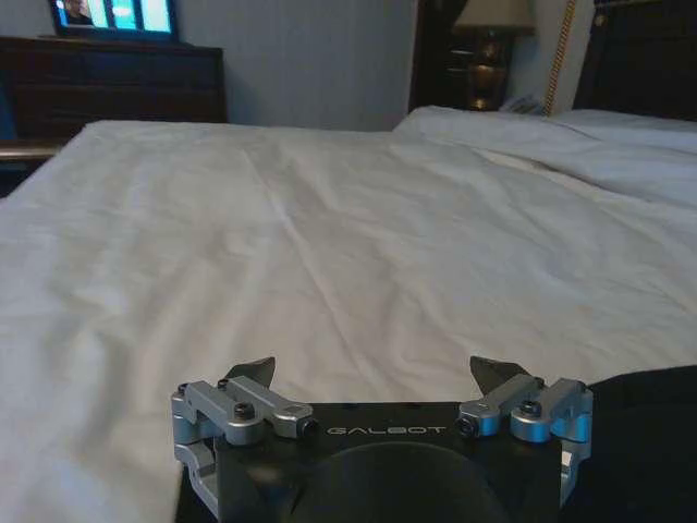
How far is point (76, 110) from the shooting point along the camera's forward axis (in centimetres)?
241.8

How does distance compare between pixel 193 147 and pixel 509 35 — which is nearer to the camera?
pixel 193 147

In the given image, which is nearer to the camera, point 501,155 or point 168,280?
point 168,280

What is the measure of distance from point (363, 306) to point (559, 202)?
18.80 inches

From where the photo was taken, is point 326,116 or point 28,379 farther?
point 326,116

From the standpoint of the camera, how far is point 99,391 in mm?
276

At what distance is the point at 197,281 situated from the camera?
41.1cm

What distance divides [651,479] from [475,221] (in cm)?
42.3

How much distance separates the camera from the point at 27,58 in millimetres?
2251

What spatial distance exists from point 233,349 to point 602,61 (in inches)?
89.21

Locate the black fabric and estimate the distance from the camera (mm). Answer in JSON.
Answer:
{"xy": [643, 436], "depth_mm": 271}

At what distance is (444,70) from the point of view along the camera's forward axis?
3.414 m

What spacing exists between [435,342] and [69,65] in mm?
2786

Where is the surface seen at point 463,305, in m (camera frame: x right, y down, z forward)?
(0.111, 0.038, 0.423)

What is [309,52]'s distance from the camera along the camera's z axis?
3.214 metres

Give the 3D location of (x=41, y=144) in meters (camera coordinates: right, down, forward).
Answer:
(-0.911, -0.364, 1.262)

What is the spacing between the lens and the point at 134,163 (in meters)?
0.847

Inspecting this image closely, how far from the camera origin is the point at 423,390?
0.994ft
